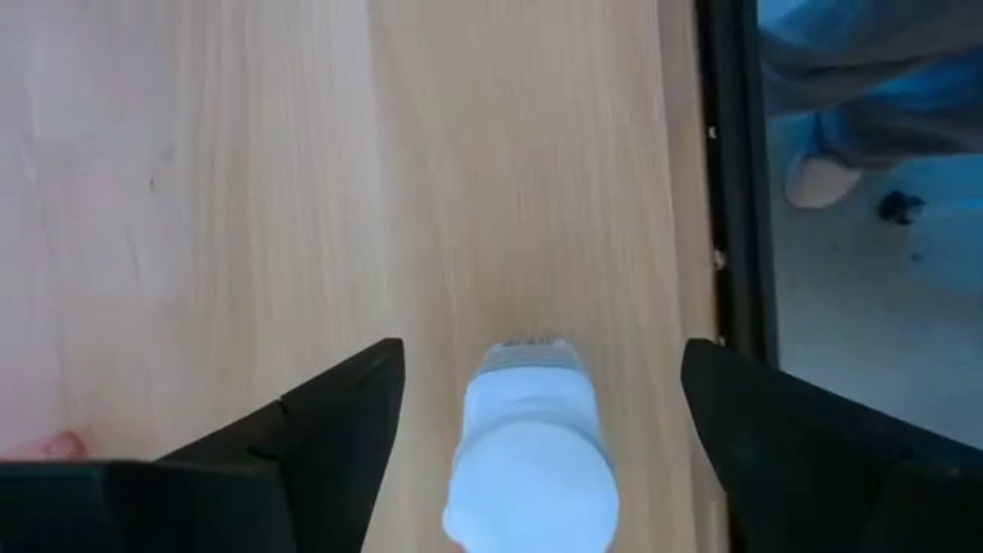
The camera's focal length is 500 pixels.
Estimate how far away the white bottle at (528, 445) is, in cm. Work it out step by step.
Actual span ≈ 3.5 cm
Endpoints: (458, 445), (605, 445)
Apparent span = 605 - 458 = 147 px
Distance from the camera = focal length * actual span / apparent span = 500 * 3.5 / 147 = 11.9 cm
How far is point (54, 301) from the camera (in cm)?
26.0
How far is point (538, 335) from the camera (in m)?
0.198
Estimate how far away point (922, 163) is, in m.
0.956
